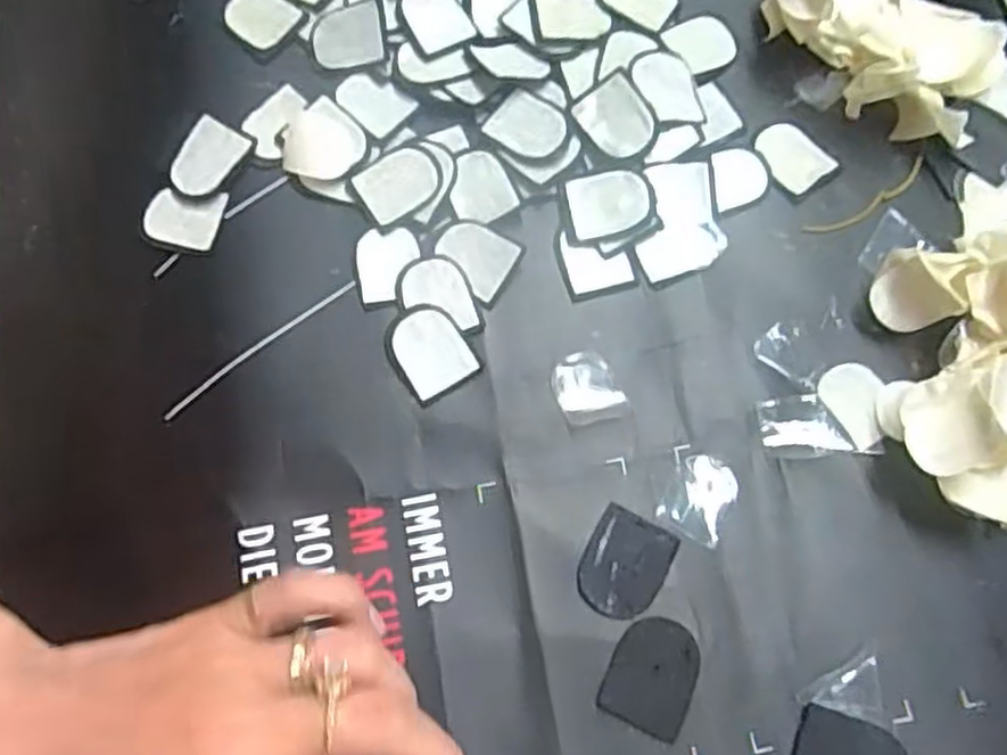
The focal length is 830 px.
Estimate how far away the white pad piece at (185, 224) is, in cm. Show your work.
Opposite edges: (142, 217), (223, 216)
Actual size ≈ 3.1 cm
Apparent size = √((223 - 142)² + (217 - 216)²) = 81 px
Depth = focal length × actual size / apparent size = 830 × 3.1 / 81 = 31.8 cm
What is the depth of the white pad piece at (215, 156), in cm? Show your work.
Opposite edges: (228, 126), (183, 195)
Actual size ≈ 3.2 cm
Apparent size = √((228 - 183)² + (195 - 126)²) = 82 px
Depth = focal length × actual size / apparent size = 830 × 3.2 / 82 = 32.4 cm
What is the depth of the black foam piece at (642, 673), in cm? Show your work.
Opposite edges: (675, 621), (632, 727)
Actual size ≈ 3.7 cm
Apparent size = √((675 - 632)² + (727 - 621)²) = 114 px
Depth = focal length × actual size / apparent size = 830 × 3.7 / 114 = 26.9 cm
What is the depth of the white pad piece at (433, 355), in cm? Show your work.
Opposite edges: (405, 313), (454, 389)
Actual size ≈ 3.3 cm
Apparent size = √((454 - 405)² + (389 - 313)²) = 90 px
Depth = focal length × actual size / apparent size = 830 × 3.3 / 90 = 30.4 cm
